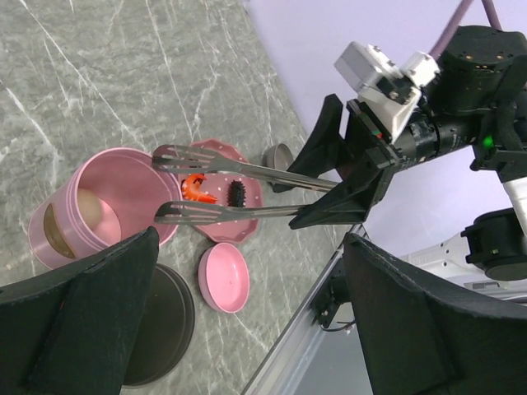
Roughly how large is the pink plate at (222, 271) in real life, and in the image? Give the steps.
True size ~ 10.9 cm
Edge pixels: (223, 243), (223, 311)
Size in pixels = 311 - 243 = 68 px
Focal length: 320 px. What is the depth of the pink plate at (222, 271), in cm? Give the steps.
Depth = focal length * true size / size in pixels = 320 * 10.9 / 68 = 51.3 cm
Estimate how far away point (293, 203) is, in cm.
76.4
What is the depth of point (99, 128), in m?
0.462
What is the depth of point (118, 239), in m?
0.433
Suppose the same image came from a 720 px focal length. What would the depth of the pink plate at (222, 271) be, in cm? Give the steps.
Depth = focal length * true size / size in pixels = 720 * 10.9 / 68 = 115.4 cm
